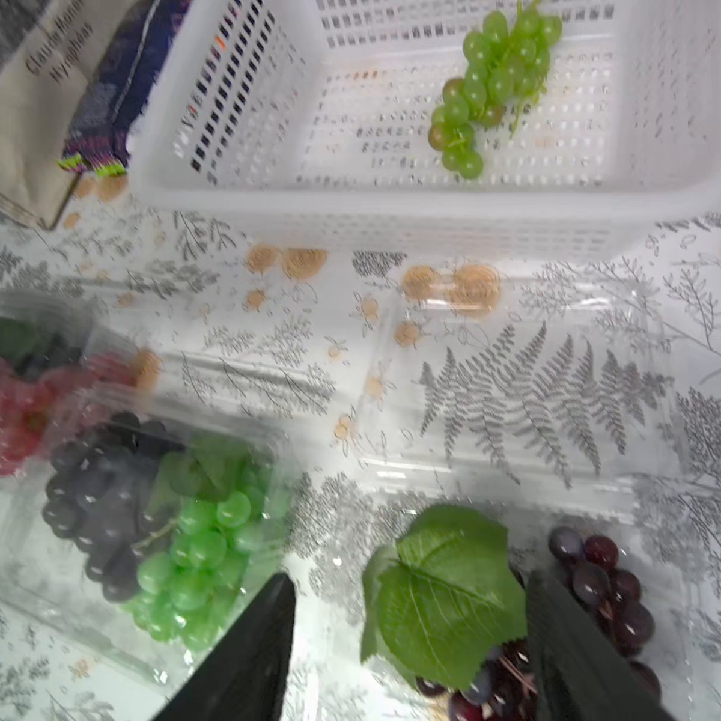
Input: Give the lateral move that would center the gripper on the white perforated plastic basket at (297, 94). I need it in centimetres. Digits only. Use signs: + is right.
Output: -10.2
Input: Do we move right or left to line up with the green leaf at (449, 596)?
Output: right
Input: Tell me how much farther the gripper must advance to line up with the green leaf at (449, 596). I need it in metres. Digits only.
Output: 0.059
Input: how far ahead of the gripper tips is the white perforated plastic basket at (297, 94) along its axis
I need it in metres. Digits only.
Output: 0.373
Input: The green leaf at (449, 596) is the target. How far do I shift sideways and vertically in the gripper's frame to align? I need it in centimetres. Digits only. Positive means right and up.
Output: [2.0, -8.5]
